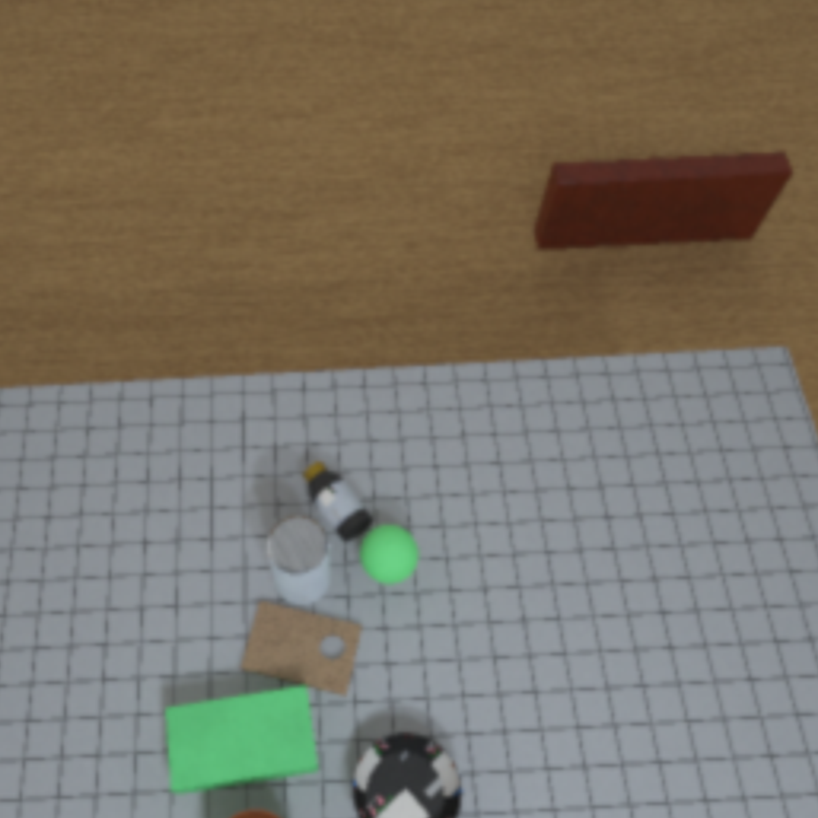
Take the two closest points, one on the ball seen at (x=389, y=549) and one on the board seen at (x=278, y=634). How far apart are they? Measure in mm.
about 53mm
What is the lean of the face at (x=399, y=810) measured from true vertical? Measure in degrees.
about 90°
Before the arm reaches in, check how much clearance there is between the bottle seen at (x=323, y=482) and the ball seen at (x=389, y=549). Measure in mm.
about 14mm
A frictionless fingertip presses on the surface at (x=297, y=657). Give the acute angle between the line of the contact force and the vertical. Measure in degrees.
about 1°
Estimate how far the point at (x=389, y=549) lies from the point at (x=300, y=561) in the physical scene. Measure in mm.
about 117mm
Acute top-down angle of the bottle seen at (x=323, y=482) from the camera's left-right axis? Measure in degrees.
about 53°
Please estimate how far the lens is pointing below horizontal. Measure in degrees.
about 61°
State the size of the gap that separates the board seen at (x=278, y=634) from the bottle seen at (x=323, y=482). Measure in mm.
about 90mm
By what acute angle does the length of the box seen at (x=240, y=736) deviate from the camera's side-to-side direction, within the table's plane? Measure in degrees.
about 11°
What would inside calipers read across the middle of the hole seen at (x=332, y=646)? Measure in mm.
about 30mm
